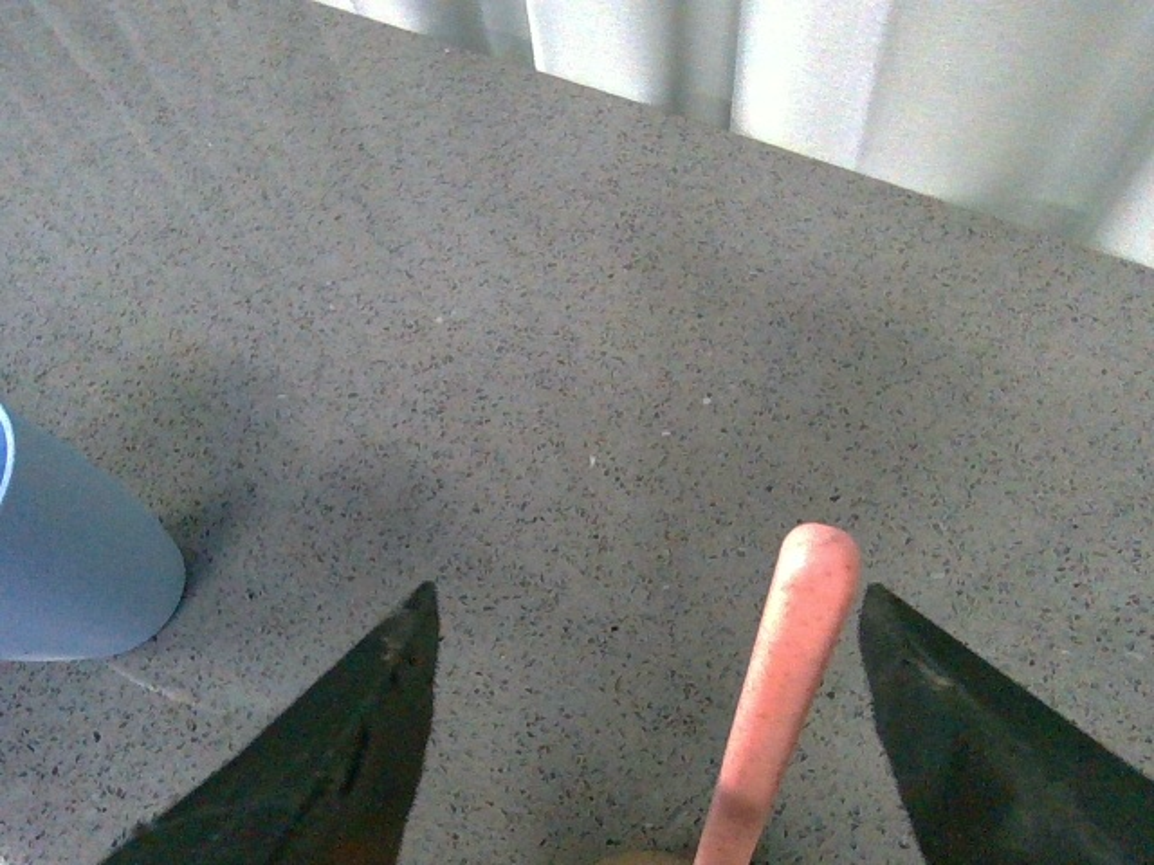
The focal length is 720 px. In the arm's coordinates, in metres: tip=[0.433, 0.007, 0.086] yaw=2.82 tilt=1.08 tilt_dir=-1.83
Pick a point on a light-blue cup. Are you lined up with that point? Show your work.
Light-blue cup: pixel (91, 566)
Going straight down, the gripper lands at: (652, 768)
Gap right in the image ≈ -0.183 m
Gap up in the image ≈ 0.053 m
Image right, in the arm's axes = (cos(yaw), sin(yaw)) = (cos(2.82), sin(2.82)) = (-0.949, 0.316)
Image up, in the arm's axes = (-sin(yaw), cos(yaw)) = (-0.316, -0.949)
Move = gap right × image right + gap up × image up = -0.183 × (-0.949, 0.316) + 0.053 × (-0.316, -0.949) = (0.157, -0.108) m
New position = tip + move = (0.433, 0.007) + (0.157, -0.108) = (0.590, -0.101) m
Distance to move = √(0.157² + (-0.108)²) = 0.191 m
Lined up (within 0.02 m)? 0.191 ≥ 0.02, so no
